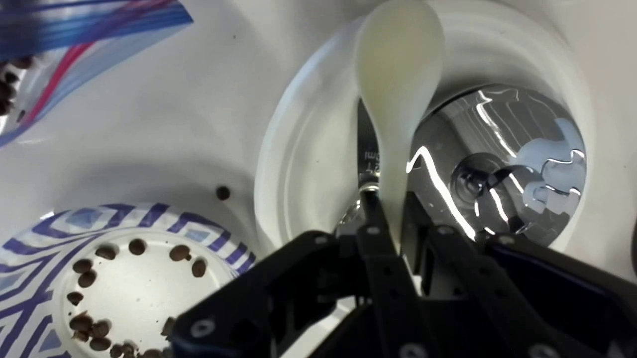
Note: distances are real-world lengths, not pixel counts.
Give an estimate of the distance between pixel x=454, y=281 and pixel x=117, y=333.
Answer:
8.1 inches
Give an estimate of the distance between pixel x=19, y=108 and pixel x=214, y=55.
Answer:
3.7 inches
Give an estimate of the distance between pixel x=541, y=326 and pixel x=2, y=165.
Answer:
9.1 inches
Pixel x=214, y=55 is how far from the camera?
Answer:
7.4 inches
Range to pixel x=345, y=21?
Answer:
7.8 inches
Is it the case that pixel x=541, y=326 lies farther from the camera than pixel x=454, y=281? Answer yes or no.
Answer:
no
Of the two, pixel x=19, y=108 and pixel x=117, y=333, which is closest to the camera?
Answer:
pixel x=19, y=108
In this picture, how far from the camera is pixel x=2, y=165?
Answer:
7.1 inches
